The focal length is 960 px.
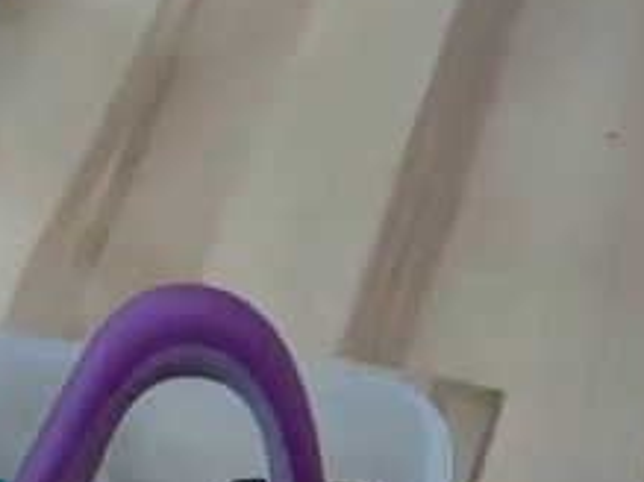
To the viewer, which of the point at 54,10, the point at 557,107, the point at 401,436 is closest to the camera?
the point at 401,436

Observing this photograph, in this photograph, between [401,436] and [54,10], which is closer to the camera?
[401,436]

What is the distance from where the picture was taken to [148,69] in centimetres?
31.5

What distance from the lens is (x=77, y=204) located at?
0.956ft

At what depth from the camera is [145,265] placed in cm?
27.3

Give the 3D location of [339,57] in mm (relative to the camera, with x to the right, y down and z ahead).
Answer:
(4, -55, 299)

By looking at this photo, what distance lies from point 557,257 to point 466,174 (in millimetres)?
35

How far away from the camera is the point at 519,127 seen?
0.27 meters

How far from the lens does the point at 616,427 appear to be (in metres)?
0.22

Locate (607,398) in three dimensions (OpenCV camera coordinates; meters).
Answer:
(0.065, 0.037, 0.225)

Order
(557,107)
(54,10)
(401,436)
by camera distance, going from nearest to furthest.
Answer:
(401,436) → (557,107) → (54,10)

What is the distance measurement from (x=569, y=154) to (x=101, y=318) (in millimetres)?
134

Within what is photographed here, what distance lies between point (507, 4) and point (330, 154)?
0.224 ft

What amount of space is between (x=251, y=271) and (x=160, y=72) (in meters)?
0.09

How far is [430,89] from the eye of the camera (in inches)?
11.19

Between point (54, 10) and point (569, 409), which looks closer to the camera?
point (569, 409)

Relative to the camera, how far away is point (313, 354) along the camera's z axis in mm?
247

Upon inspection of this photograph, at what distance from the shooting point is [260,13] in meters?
0.32

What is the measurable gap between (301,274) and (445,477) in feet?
0.23

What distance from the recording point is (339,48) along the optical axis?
0.987ft

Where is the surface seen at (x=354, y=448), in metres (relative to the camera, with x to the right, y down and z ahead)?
(0.007, 0.049, 0.224)

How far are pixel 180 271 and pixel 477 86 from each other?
9.8 centimetres
